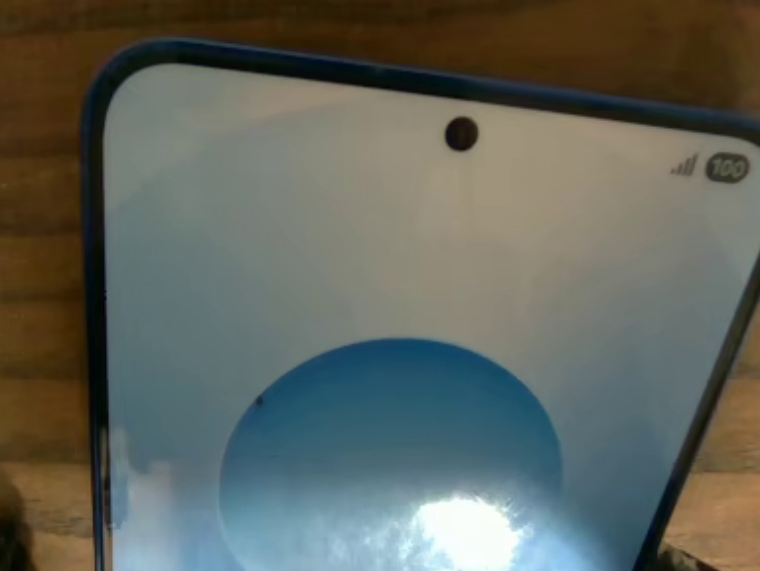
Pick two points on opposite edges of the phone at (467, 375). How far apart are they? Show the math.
Real size ≈ 7.8 cm
Edge pixels: (91, 375), (725, 375)
Apparent size = 725 - 91 = 634 px
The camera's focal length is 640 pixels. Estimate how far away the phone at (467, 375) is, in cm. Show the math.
Distance from the camera = focal length * real size / apparent size = 640 * 7.8 / 634 = 7.9 cm
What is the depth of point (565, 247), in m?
0.072
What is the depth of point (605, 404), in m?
0.080
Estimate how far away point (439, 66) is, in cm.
7.1
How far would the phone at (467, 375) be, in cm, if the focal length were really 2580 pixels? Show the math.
Distance from the camera = focal length * real size / apparent size = 2580 * 7.8 / 634 = 31.7 cm
